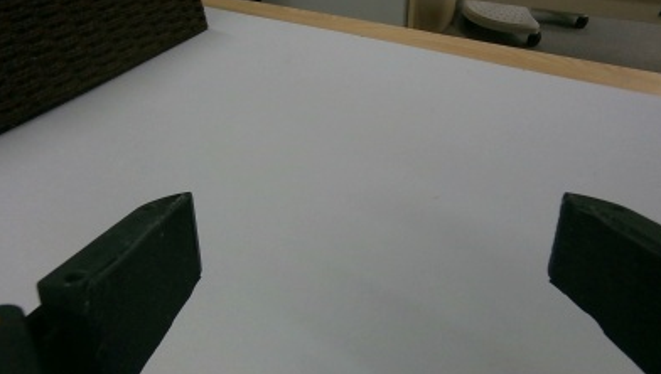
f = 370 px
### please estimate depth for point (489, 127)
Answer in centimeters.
~31.4 cm.

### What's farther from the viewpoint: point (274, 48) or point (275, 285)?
Point (274, 48).

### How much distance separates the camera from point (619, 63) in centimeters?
~145.4 cm.

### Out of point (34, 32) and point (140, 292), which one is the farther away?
Point (34, 32).

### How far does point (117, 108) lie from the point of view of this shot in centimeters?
~38.9 cm.

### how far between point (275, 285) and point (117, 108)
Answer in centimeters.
~29.0 cm.

